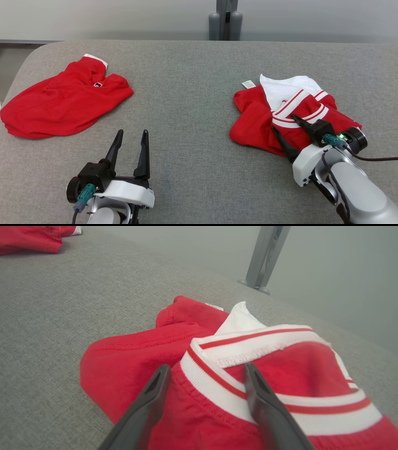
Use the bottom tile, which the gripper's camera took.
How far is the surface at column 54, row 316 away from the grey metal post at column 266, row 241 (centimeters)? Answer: Roughly 51.1 cm in a straight line.
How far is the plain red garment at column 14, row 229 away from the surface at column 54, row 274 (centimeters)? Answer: Roughly 11.7 cm in a straight line.
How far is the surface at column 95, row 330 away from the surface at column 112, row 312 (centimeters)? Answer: Roughly 2.9 cm in a straight line.
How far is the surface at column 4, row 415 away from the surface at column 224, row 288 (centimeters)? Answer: Roughly 26.9 cm in a straight line.
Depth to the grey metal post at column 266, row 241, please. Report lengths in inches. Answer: Roughly 19.6 in from the viewpoint.
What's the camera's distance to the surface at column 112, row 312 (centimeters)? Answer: The depth is 19.8 cm.
